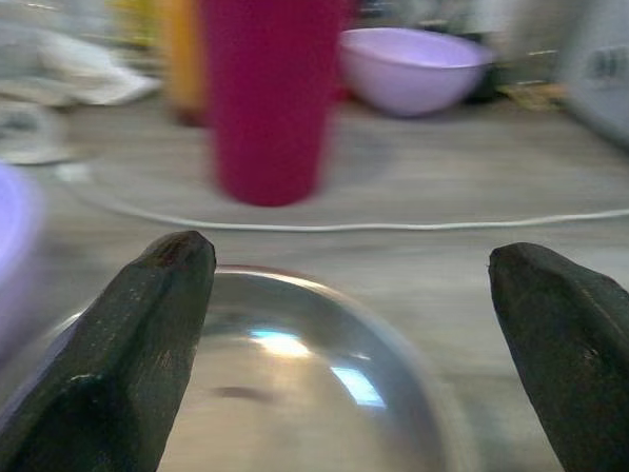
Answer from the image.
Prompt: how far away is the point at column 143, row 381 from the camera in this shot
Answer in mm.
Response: 64 mm

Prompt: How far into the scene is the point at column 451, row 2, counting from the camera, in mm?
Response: 494 mm

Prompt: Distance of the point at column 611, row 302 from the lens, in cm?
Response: 6.9 cm

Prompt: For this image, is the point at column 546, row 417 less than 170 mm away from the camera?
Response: Yes

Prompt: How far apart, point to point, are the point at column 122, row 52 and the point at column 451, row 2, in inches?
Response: 15.2 in

